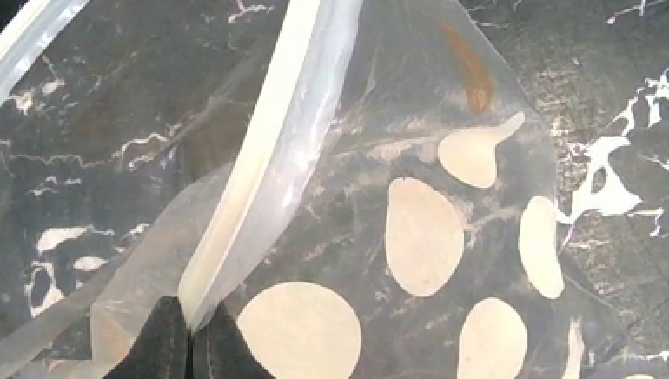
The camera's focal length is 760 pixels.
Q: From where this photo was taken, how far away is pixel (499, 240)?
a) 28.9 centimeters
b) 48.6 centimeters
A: a)
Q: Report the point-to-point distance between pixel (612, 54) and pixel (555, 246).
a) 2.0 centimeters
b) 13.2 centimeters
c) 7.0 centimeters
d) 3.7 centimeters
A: c)
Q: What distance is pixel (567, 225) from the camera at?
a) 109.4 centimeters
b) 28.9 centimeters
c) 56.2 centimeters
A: b)
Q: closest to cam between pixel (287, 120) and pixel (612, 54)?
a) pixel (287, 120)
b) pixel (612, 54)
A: a)
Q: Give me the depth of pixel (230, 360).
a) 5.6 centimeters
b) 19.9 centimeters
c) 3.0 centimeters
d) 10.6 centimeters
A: d)
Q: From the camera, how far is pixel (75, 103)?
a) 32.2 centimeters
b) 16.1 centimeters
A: a)
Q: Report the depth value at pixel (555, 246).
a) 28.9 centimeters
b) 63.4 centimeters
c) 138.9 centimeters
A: a)
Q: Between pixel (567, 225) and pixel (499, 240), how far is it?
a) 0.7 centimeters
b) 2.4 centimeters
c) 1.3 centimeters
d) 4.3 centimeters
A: b)
